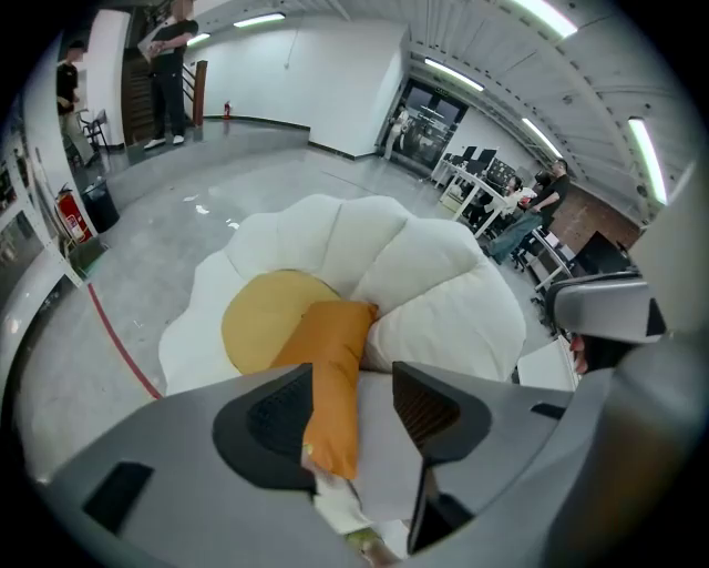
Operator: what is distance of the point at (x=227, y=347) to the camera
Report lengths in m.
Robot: 0.33 m
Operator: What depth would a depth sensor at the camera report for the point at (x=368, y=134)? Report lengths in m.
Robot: 2.79 m
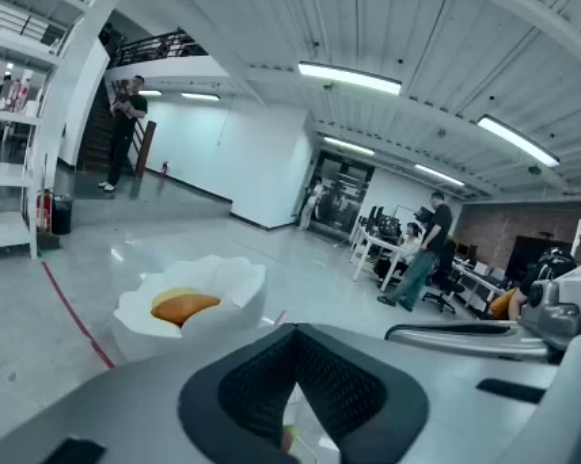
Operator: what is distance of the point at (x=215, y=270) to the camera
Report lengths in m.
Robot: 1.32 m
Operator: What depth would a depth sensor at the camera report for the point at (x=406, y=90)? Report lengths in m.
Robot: 2.23 m
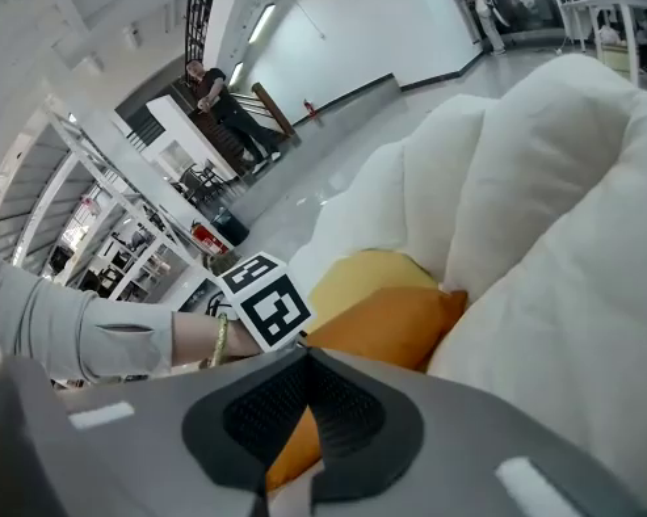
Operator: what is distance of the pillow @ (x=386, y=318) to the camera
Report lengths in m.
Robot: 0.25 m
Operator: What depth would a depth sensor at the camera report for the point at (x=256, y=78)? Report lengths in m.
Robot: 4.00 m
